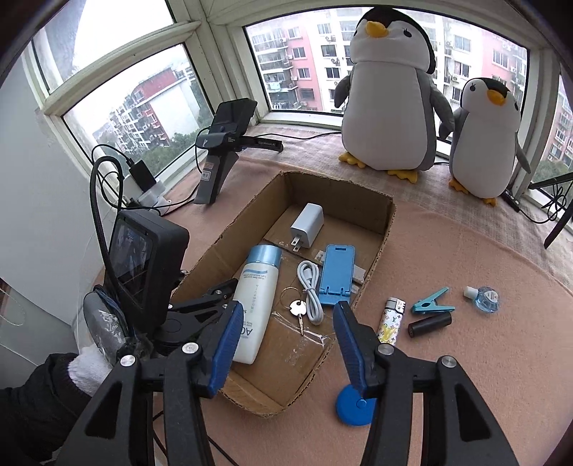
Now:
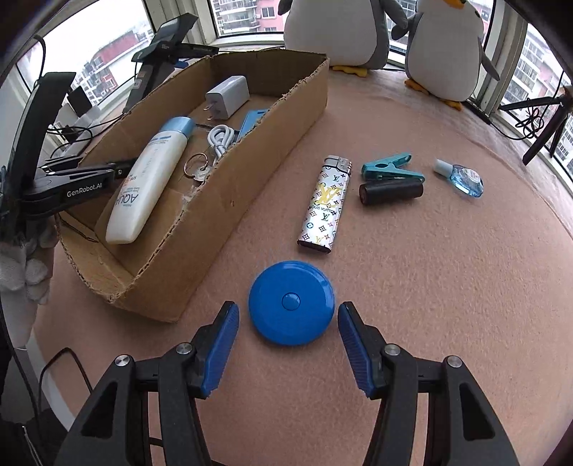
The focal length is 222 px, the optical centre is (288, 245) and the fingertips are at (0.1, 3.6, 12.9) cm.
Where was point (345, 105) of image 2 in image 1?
[402, 232]
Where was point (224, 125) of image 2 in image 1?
[309, 261]
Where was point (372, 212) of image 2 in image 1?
[415, 341]
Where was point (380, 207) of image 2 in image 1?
[421, 336]
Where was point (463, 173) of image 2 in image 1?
[485, 297]
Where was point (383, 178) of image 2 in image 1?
[425, 316]
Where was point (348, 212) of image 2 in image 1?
[399, 342]
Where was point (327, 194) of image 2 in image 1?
[387, 333]
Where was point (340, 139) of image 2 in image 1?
[398, 275]
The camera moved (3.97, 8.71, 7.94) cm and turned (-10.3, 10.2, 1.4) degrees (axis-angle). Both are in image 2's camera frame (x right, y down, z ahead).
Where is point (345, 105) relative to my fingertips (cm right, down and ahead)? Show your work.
Same point in image 1: (402, 232)
Lens distortion: too large to triangulate
Depth by eye ~ 21.1 cm
Right of the camera ~ 6.6 cm
Down from the camera ~ -16.0 cm
From the fingertips = (right, down, depth) - fingertips = (6.6, -16.0, 21.1) - (0.1, 3.6, 12.9) = (6.5, -19.6, 8.2) cm
If I closed now, would that point be between the fingertips? no
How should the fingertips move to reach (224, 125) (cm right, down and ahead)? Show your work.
Same point in image 1: (309, 261)
Lens distortion: too large to triangulate
Depth by eye ~ 17.9 cm
Right of the camera ~ -6.0 cm
Down from the camera ~ -11.3 cm
From the fingertips = (right, down, depth) - fingertips = (-6.0, -11.3, 17.9) - (0.1, 3.6, 12.9) = (-6.1, -14.9, 5.0) cm
If I closed now, would that point be between the fingertips? no
